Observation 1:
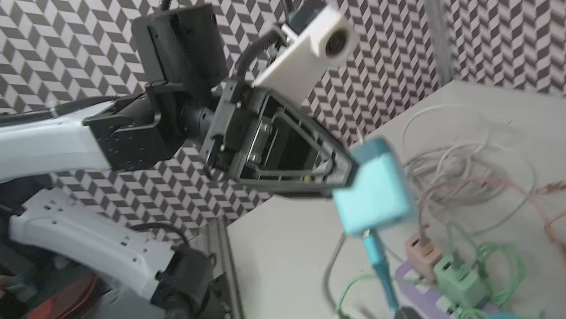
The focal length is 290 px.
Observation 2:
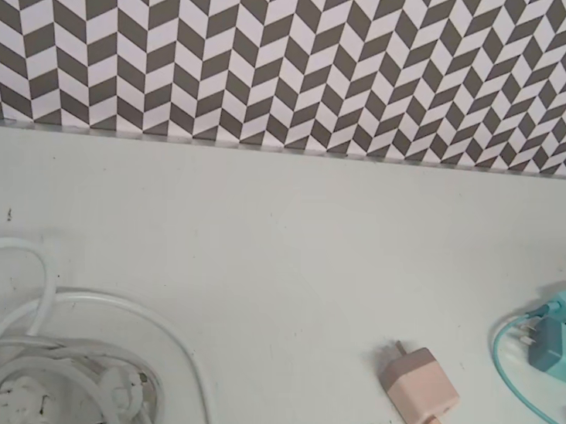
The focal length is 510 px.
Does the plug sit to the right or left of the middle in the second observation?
right
